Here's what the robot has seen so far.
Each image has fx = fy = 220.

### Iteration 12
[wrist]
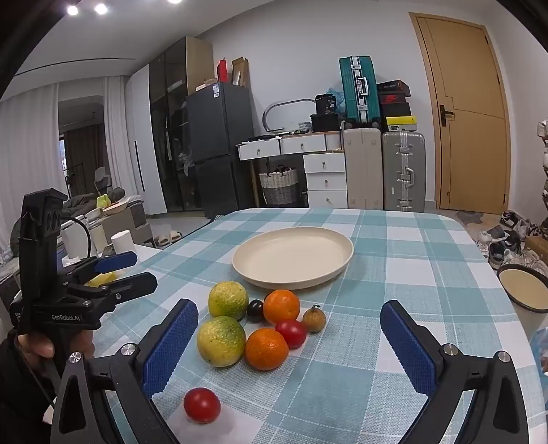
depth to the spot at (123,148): 10.0ft
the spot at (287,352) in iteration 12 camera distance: 0.6ft
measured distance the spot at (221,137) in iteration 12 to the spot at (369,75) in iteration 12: 5.2ft

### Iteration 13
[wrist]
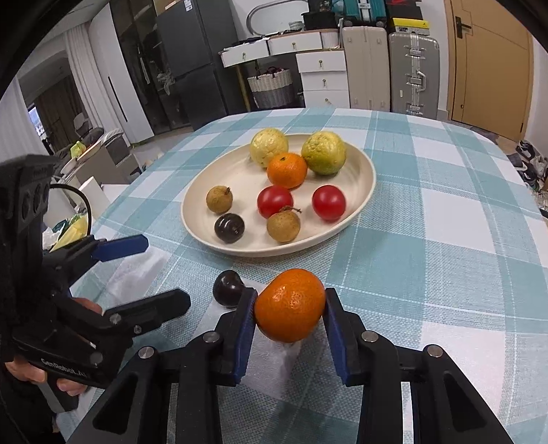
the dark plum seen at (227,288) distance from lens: 0.5ft
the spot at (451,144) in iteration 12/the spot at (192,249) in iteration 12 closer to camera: the spot at (192,249) in iteration 12
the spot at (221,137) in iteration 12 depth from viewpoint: 7.2ft
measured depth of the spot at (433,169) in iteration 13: 0.8ft
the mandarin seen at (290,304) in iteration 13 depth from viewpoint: 0.3ft
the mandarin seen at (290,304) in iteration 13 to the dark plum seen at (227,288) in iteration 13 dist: 0.2ft
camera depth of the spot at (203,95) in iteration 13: 6.2ft
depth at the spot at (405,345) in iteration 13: 0.4ft
